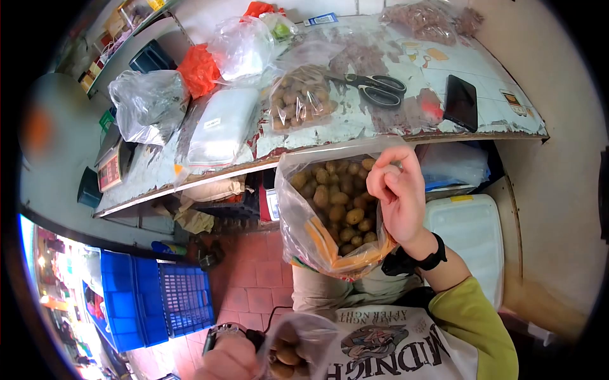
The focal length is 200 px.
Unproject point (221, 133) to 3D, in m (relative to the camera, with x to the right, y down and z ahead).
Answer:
(-0.184, -0.119, 0.321)

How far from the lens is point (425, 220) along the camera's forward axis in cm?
62.8

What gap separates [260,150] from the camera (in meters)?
0.328

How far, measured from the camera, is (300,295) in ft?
1.470

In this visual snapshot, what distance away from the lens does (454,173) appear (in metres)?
0.580

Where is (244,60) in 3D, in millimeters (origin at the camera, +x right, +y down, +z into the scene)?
(-187, -344, 380)

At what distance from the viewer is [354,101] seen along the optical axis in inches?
13.06

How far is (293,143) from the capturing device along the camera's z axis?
0.320 meters

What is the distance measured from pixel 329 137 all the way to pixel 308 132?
40mm

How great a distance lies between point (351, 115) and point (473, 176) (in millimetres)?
536

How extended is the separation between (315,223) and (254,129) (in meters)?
0.218

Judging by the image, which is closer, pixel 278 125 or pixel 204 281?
pixel 278 125

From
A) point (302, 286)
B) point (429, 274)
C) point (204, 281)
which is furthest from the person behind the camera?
point (204, 281)

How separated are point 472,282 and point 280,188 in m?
0.359

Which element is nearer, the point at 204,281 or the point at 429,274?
the point at 429,274

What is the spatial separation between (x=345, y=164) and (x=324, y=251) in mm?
162

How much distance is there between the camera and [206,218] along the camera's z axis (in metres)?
1.036

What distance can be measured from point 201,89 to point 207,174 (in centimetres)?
31.2

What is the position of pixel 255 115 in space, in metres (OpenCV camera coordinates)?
(-0.126, -0.162, 0.353)

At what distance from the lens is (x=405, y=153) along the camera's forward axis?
188 mm

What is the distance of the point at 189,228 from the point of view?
1.001 m

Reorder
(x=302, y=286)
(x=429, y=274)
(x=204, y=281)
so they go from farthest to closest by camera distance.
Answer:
(x=204, y=281)
(x=302, y=286)
(x=429, y=274)
